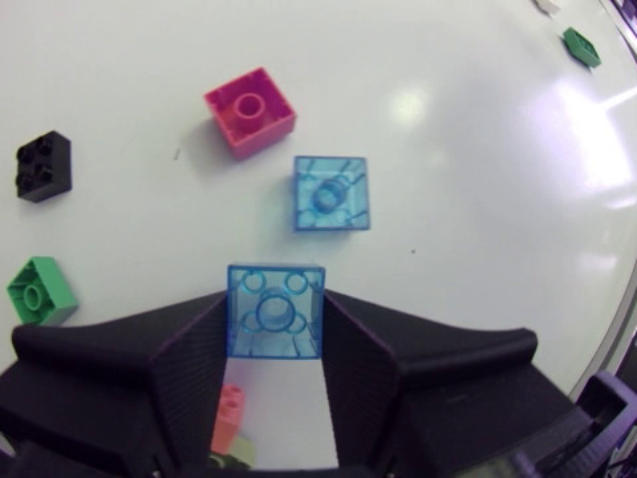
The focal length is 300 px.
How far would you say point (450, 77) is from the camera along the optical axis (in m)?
0.17

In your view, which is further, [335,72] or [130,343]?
[335,72]

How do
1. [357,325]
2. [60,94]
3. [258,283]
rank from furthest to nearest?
[60,94]
[258,283]
[357,325]

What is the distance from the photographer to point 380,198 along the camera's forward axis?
150mm

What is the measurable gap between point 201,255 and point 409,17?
20.7 centimetres

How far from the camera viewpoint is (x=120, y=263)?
12.7 cm

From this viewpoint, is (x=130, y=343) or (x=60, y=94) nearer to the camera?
(x=130, y=343)

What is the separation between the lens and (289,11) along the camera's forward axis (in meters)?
0.15

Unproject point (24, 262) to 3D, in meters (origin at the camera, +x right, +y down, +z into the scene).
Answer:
(-0.172, 0.019, 0.115)

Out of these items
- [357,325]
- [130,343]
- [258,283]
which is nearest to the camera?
[130,343]

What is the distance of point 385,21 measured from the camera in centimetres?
16.1

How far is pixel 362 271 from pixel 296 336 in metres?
0.06

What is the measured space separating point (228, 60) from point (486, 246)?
0.600ft

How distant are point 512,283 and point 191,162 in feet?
0.66

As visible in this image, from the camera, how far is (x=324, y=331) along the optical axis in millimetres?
99

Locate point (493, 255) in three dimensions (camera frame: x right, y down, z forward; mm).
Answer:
(106, 12, 160)

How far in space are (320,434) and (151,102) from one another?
20.3 cm

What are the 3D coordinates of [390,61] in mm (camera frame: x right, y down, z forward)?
(48, -106, 158)

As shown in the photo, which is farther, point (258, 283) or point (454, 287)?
point (454, 287)

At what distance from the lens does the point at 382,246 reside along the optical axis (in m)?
0.15

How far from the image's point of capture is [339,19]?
15.6cm

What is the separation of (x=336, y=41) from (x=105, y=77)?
0.475ft

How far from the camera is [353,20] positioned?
15.7 centimetres
